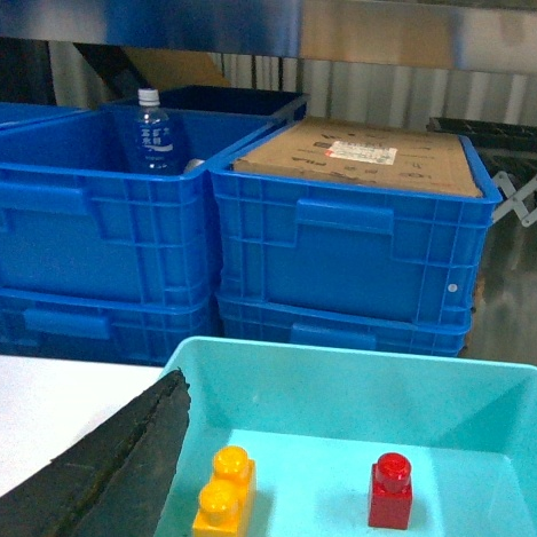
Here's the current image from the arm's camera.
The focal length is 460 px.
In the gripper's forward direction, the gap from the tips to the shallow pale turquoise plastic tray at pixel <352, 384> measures 23.6cm.
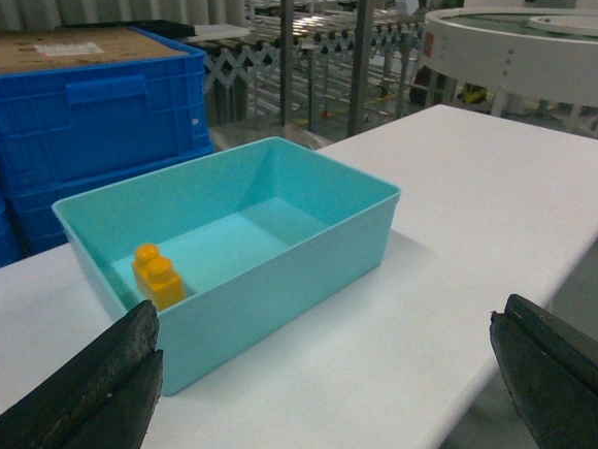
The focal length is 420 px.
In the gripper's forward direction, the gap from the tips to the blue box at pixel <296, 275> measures 23.6cm.
